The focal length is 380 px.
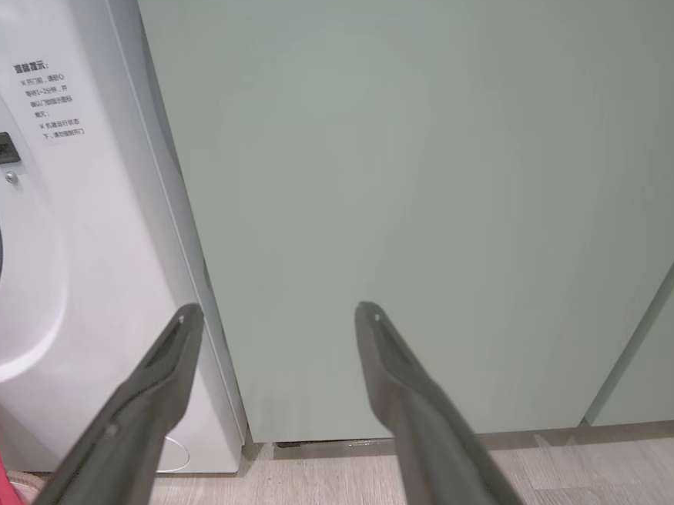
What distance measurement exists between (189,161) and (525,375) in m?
0.42

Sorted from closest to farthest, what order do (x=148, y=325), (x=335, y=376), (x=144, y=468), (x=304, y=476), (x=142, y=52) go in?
(x=144, y=468), (x=142, y=52), (x=148, y=325), (x=335, y=376), (x=304, y=476)

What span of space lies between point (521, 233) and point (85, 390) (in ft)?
1.57

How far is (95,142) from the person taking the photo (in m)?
0.25

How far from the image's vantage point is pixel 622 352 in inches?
17.73

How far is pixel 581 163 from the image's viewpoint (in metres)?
0.32

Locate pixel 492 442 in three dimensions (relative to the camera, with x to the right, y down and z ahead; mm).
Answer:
(240, 294, 597)

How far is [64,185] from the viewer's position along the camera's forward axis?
10.29 inches

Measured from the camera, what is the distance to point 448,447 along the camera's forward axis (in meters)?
0.07

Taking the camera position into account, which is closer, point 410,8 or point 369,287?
point 410,8

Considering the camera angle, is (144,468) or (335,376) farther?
(335,376)

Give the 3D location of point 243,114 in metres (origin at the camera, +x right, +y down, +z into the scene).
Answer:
(-0.066, -0.098, 0.269)

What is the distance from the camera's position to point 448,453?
0.07 m

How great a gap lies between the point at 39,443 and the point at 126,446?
0.58m

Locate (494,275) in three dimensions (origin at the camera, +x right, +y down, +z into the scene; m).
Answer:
(0.143, 0.022, 0.370)

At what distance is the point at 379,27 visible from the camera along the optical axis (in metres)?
0.25

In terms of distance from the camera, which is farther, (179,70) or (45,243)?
(45,243)

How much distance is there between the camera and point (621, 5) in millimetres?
267

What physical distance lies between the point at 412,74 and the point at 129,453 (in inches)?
10.88

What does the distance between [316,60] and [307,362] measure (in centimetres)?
29.0

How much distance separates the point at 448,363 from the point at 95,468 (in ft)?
1.38

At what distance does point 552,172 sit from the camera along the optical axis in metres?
0.32

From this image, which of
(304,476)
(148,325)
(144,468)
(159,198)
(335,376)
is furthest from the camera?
(304,476)
